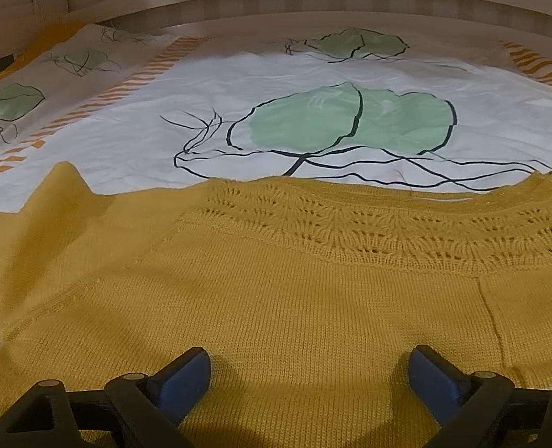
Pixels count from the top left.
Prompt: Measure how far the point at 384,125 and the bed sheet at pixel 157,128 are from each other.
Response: ~9.8 inches

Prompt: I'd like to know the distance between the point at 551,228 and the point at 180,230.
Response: ~7.9 inches

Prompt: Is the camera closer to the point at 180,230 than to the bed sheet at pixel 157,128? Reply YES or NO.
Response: YES

